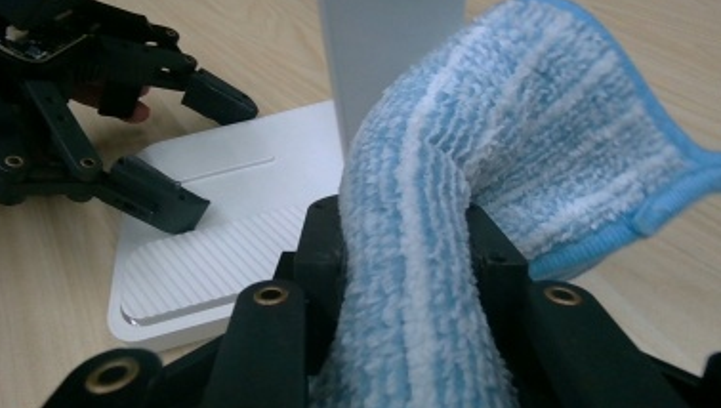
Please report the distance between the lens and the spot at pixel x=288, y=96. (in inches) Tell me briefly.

The spot at pixel x=288, y=96 lies at roughly 10.6 inches from the camera.

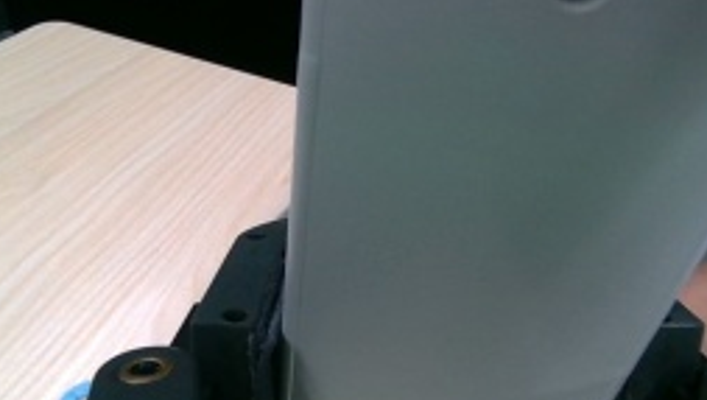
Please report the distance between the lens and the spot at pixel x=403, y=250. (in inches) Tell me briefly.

The spot at pixel x=403, y=250 lies at roughly 2.5 inches from the camera.

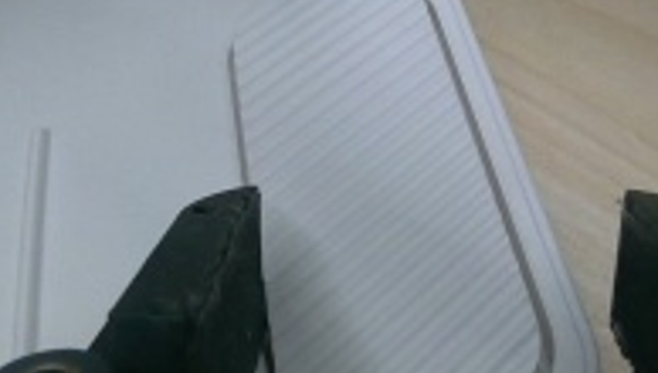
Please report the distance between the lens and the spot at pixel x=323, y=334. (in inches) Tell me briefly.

The spot at pixel x=323, y=334 lies at roughly 3.9 inches from the camera.

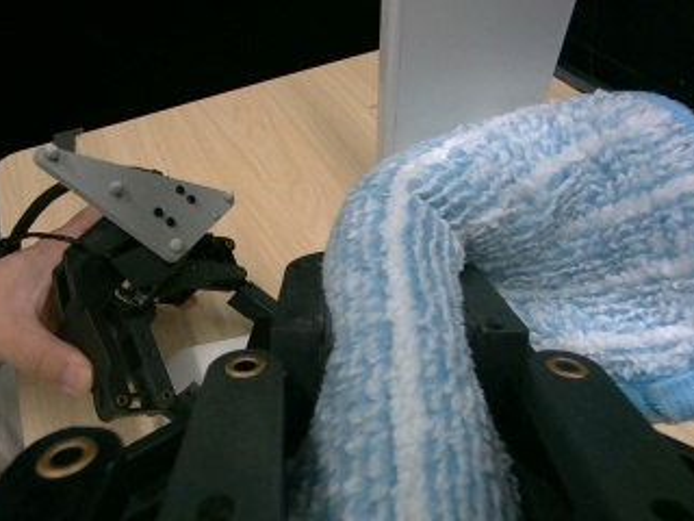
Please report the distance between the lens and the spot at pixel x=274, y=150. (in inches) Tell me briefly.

The spot at pixel x=274, y=150 lies at roughly 18.3 inches from the camera.

